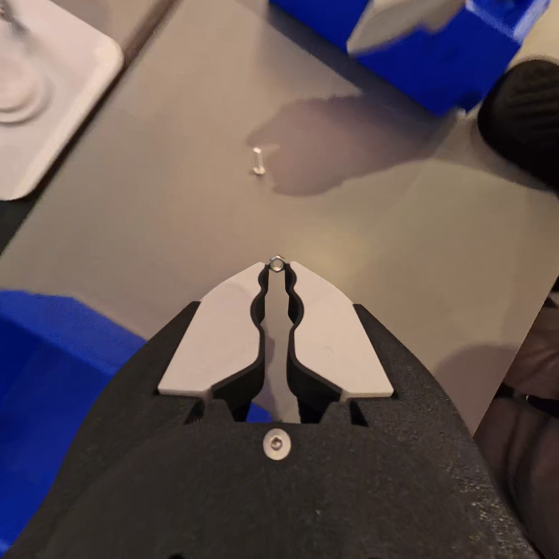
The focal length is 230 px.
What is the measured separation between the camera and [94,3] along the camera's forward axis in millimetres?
283

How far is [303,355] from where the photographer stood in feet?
0.24

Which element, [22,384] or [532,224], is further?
[532,224]

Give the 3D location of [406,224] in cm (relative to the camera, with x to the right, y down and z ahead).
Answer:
(15.4, -6.8, 28.6)

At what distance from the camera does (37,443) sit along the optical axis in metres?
0.26

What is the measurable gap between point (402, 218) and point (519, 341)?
8.06 inches

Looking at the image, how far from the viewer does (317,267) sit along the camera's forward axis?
0.916 ft

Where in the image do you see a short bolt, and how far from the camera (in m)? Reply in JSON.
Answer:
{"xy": [257, 162], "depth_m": 0.261}

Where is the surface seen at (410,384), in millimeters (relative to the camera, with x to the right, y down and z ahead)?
(37, 29, 66)

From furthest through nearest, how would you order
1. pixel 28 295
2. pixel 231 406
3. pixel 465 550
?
1. pixel 28 295
2. pixel 231 406
3. pixel 465 550

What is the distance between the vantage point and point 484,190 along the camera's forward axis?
0.29m

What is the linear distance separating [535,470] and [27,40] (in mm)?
764

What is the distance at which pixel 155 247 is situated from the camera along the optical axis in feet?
0.89

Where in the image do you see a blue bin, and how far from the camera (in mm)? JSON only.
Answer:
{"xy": [423, 60], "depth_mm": 245}

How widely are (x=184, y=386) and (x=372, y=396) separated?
0.05 m

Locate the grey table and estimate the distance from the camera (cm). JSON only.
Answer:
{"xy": [151, 211], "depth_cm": 27.4}

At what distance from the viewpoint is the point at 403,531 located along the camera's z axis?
3.9 centimetres

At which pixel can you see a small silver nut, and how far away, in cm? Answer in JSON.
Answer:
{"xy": [277, 265], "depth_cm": 14.5}

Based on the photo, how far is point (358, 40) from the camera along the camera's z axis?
0.395ft

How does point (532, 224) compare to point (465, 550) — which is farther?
point (532, 224)

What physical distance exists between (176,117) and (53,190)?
0.541 ft
